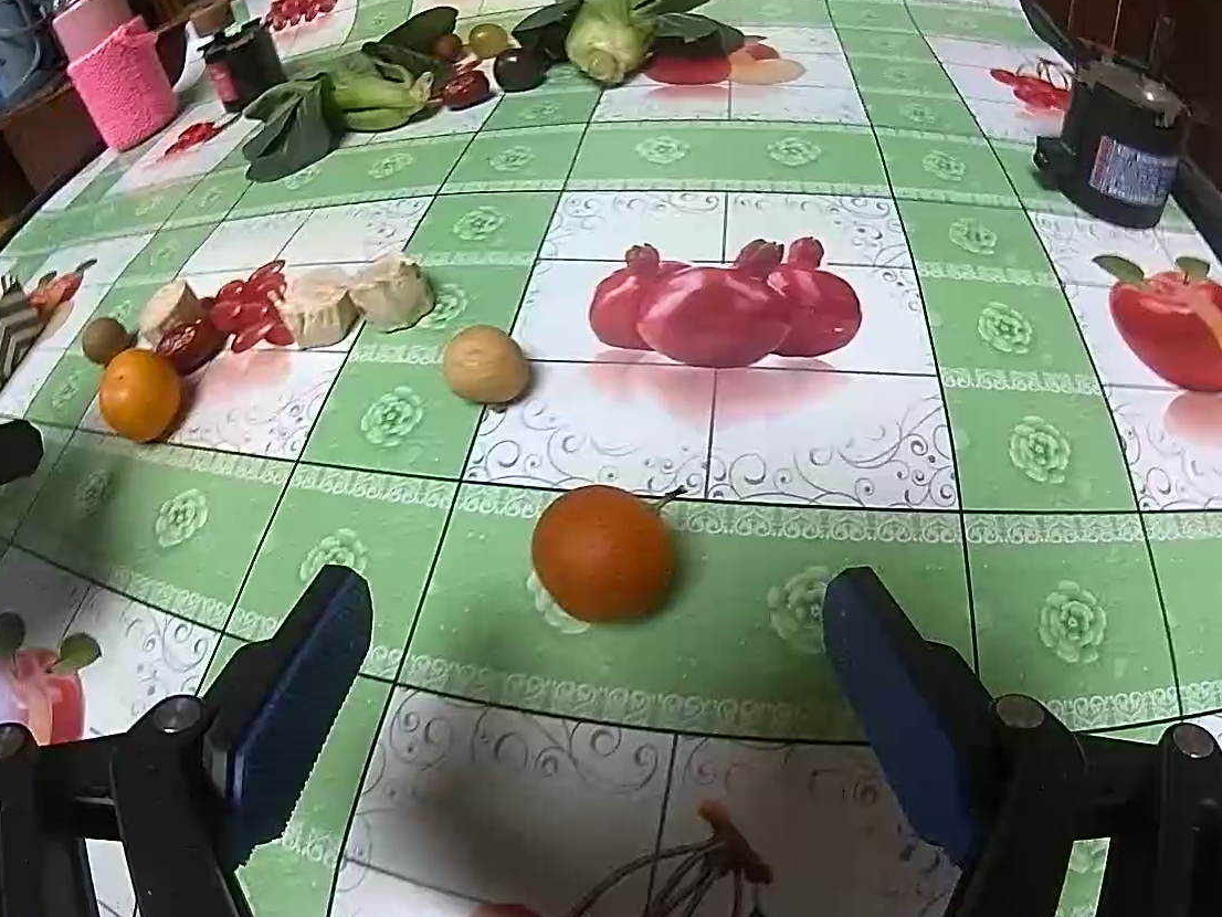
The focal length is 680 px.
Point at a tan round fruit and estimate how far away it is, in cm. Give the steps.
Pixel: (481, 361)
Edge pixels: (442, 364), (528, 364)
Apparent size = 528 - 442 = 86 px
Real size ≈ 2.5 cm
Depth = focal length · real size / apparent size = 680 · 2.5 / 86 = 19.8 cm
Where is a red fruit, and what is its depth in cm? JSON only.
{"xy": [825, 306], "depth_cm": 21.0}
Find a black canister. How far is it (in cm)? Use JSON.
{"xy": [242, 62], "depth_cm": 41.7}
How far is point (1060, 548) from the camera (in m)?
0.142
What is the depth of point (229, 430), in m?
0.215
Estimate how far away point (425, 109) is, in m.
0.362
